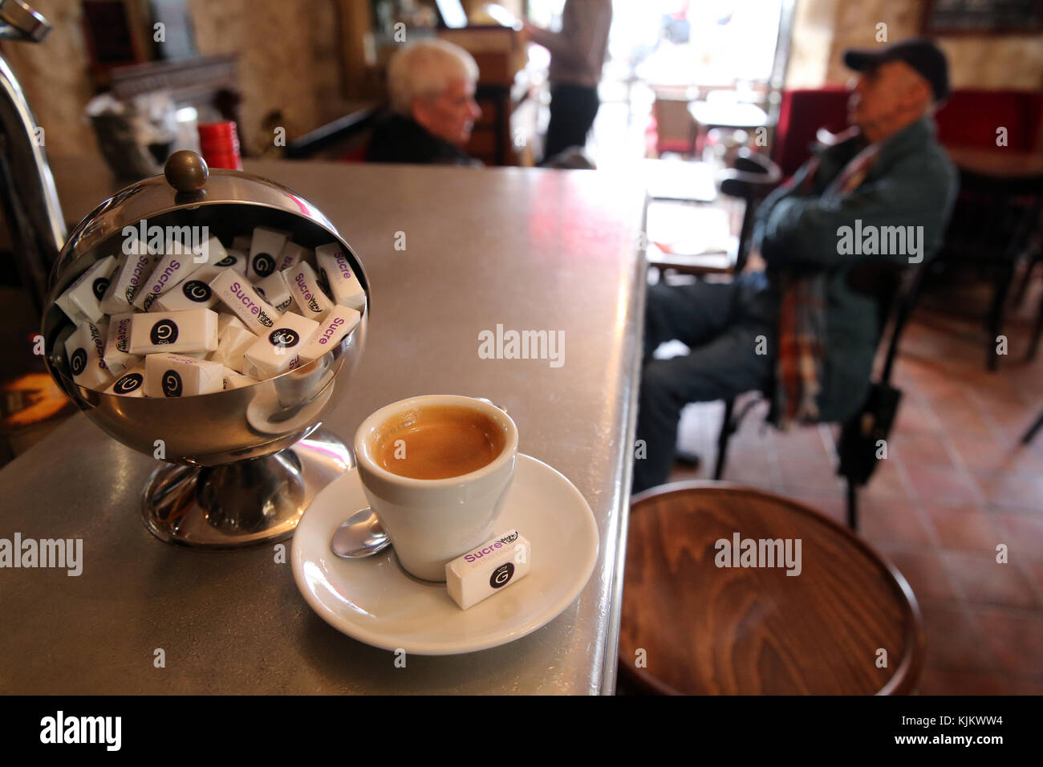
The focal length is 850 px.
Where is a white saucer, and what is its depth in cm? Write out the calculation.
Position in the image: (431, 606)
Opposite edges: (299, 589), (595, 551)
Span in pixels = sqrt((595 - 299)**2 + (589 - 551)**2) = 298 px
Physical span ~ 12.5 cm
Depth = focal length * physical span / span in pixels = 850 * 12.5 / 298 = 35.7 cm
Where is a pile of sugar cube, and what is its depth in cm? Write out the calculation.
Position in the image: (208, 314)
Opposite edges: (59, 339), (362, 289)
Span in pixels = sqrt((362 - 59)**2 + (339 - 289)**2) = 307 px
Physical span ~ 13.3 cm
Depth = focal length * physical span / span in pixels = 850 * 13.3 / 307 = 36.8 cm
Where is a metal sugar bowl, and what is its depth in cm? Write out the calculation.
Position in the image: (230, 427)
Opposite edges: (174, 155), (253, 543)
Span in pixels = sqrt((253 - 174)**2 + (543 - 155)**2) = 396 px
Physical span ~ 17.3 cm
Depth = focal length * physical span / span in pixels = 850 * 17.3 / 396 = 37.1 cm
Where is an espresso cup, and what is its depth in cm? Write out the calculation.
Position in the image: (436, 476)
Opposite edges: (424, 578), (448, 395)
Span in pixels = sqrt((448 - 424)**2 + (578 - 395)**2) = 185 px
Physical span ~ 7.8 cm
Depth = focal length * physical span / span in pixels = 850 * 7.8 / 185 = 35.8 cm
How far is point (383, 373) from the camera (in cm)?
52.4
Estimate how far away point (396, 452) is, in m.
0.367
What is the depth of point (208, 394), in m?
0.338
